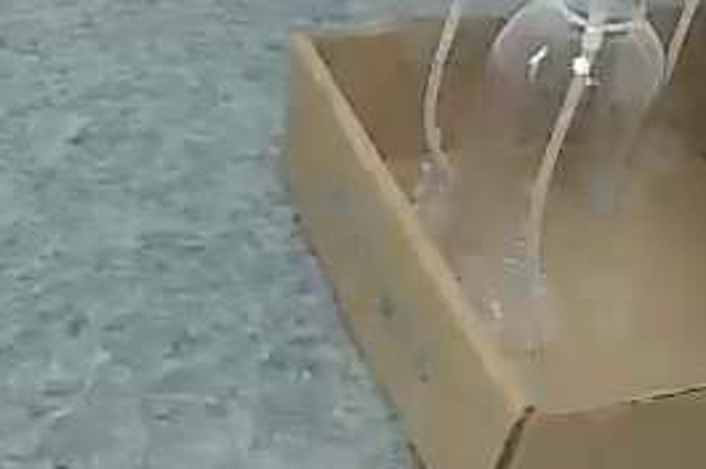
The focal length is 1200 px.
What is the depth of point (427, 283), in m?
0.306
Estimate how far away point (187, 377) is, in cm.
34.5
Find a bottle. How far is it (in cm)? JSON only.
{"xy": [574, 70], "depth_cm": 29.3}
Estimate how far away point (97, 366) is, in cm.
34.7
